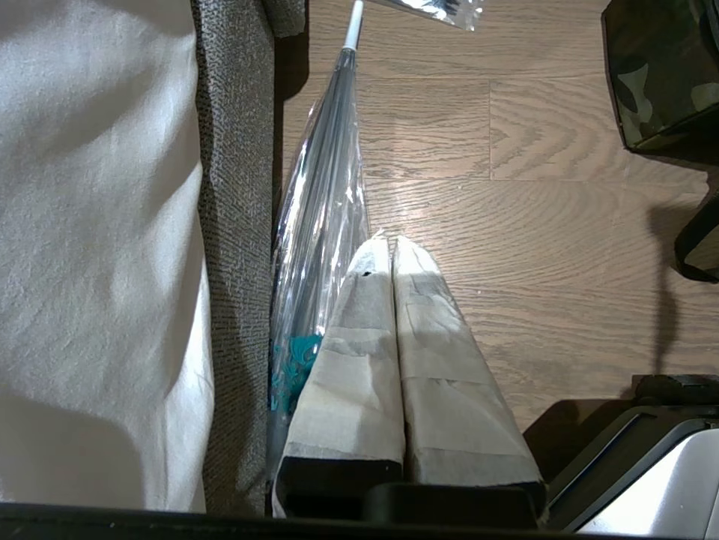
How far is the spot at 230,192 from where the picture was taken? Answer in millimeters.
328 millimeters
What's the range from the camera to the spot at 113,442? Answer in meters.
0.191 meters
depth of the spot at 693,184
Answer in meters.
0.601 meters
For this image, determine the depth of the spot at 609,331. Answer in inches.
23.2 inches
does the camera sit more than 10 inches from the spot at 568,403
yes
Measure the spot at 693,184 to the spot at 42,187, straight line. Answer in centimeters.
68.2 centimeters
